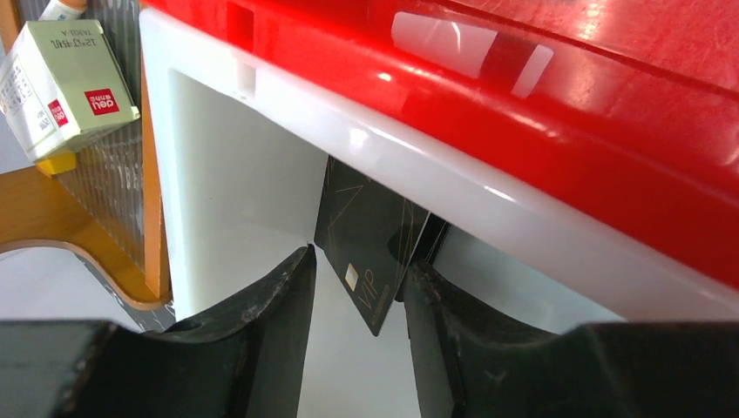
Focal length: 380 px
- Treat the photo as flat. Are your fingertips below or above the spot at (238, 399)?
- Above.
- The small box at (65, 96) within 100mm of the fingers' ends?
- No.
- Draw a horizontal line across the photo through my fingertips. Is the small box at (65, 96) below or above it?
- Above.
